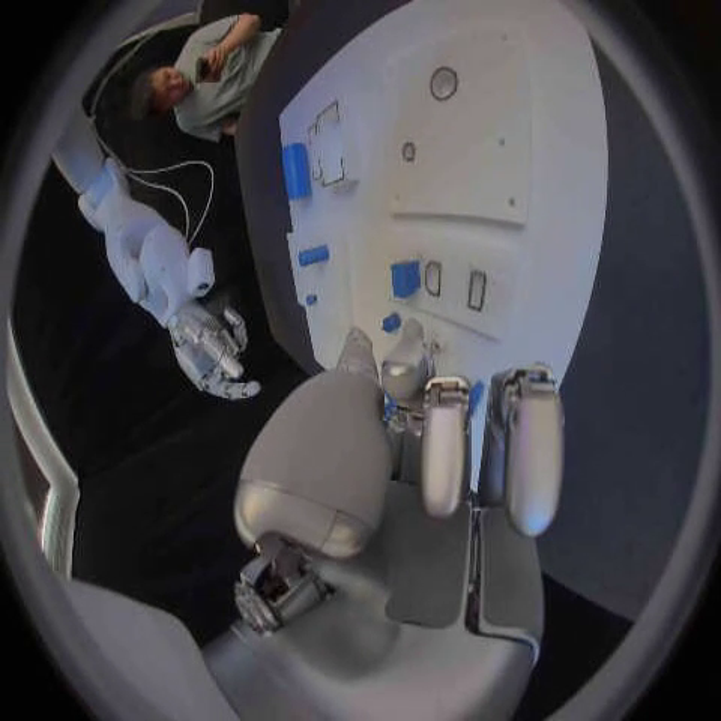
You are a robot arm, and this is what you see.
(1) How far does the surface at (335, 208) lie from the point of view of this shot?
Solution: 20.6 centimetres
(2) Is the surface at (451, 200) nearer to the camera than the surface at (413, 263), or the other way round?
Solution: the surface at (451, 200)
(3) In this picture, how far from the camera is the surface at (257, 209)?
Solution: 37.5 centimetres
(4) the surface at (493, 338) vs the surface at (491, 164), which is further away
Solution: the surface at (493, 338)
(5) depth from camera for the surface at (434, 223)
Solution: 13.8 centimetres
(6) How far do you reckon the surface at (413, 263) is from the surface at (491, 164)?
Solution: 8.5 centimetres
